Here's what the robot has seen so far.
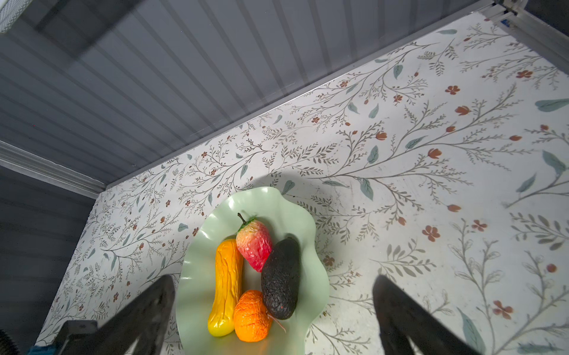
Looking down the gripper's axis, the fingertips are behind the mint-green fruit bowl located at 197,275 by 0.15 m.
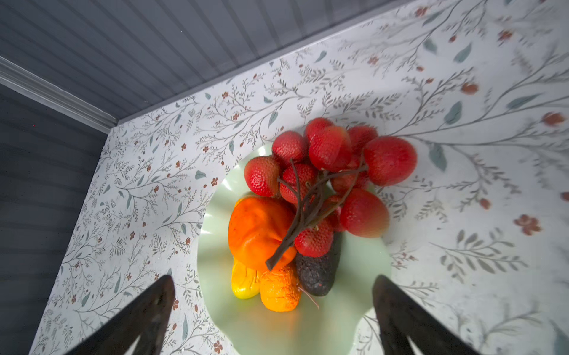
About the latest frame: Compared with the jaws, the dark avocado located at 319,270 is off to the right.
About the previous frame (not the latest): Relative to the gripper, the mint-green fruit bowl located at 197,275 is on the left.
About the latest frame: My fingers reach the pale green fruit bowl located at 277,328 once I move 0.00 m to the right, 0.15 m down and 0.06 m forward.
